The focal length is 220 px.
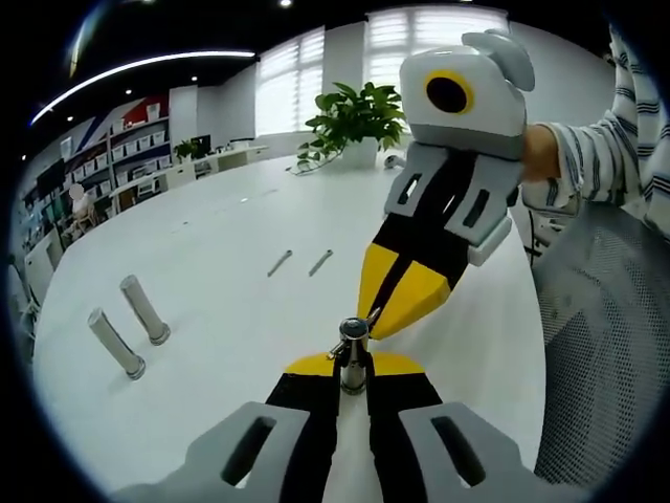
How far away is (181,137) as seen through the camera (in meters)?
3.31

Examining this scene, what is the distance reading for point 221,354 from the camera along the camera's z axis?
14.2 centimetres

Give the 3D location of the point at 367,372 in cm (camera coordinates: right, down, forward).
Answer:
(0.9, 5.4, 9.3)

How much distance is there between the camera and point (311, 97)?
8.455 feet

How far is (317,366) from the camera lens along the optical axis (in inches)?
3.55

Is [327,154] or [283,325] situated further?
[327,154]

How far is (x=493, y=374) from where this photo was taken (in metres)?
0.13

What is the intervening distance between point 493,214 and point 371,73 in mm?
2842

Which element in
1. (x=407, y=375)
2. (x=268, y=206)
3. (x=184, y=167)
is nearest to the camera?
(x=407, y=375)

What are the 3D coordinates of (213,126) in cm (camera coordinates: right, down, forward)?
(-323.7, -309.6, 387.3)

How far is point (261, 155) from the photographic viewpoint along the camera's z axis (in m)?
2.92

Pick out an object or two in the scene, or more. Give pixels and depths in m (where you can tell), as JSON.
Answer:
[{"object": "potted plant", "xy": [355, 114], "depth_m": 0.685}, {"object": "short metal pin", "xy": [355, 351], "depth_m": 0.104}, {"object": "mesh chair", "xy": [602, 347]}]

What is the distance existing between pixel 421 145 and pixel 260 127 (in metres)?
4.27

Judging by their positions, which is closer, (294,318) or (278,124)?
(294,318)

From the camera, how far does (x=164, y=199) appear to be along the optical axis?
0.57 m

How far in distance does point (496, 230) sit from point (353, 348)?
0.09m

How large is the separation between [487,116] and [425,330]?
0.16 m

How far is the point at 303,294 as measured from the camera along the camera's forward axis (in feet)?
0.69
